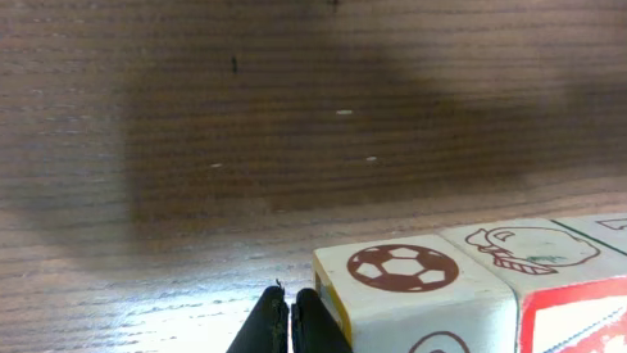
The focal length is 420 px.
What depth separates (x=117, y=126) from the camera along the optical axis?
0.119m

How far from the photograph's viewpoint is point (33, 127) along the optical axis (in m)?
0.114

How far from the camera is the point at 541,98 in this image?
154mm

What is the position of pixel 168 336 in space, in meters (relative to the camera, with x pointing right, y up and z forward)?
(-0.045, -0.050, 0.129)

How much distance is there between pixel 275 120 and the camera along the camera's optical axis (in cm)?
13.1

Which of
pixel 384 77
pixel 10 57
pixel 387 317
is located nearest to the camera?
pixel 387 317

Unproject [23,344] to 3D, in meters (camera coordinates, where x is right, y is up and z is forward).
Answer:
(-0.085, -0.050, 0.119)

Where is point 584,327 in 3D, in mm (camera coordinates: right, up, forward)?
(52, -29, 84)

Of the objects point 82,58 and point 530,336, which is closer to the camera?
point 530,336

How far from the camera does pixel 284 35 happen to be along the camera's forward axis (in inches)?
5.08

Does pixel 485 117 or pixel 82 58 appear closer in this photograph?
pixel 82 58

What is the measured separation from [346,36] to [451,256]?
0.077 m

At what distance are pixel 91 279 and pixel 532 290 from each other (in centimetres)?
11.5

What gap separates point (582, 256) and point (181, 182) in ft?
0.344

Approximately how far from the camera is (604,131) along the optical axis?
0.534ft

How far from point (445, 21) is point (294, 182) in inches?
2.97

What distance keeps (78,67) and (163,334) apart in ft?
0.277

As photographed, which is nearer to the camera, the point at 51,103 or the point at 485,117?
the point at 51,103

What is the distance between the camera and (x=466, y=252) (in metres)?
0.096

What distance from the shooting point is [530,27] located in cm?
15.0

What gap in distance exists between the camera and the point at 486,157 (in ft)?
0.495

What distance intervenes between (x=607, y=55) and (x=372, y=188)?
0.345ft

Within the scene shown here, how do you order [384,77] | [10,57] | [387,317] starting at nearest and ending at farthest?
[387,317] → [10,57] → [384,77]
